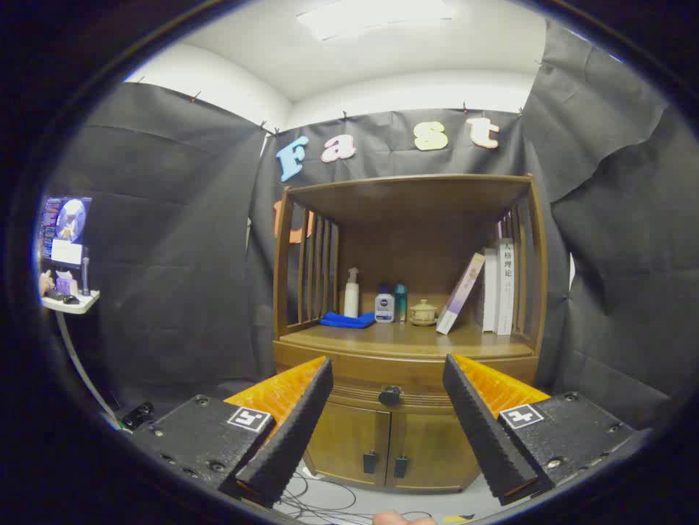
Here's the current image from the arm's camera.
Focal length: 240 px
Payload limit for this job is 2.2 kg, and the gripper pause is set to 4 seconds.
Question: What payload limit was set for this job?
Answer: 2.2 kg

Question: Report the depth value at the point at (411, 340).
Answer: 499mm

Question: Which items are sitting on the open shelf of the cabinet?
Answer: A pump bottle, a blue cloth, a couple of small bottles, a little lidded pot and some books.

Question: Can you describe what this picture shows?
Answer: A fisheye view past two gripper jaws toward a wooden cabinet holding bottles and books, with dark sheeting and colorful letters on the walls around it.

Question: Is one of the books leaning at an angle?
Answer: Yes, one is leaning.

